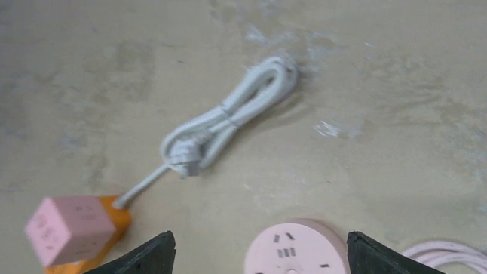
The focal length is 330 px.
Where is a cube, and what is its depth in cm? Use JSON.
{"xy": [69, 230], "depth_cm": 34.7}
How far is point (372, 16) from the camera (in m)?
0.294
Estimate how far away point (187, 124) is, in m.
0.342
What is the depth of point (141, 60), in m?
0.416
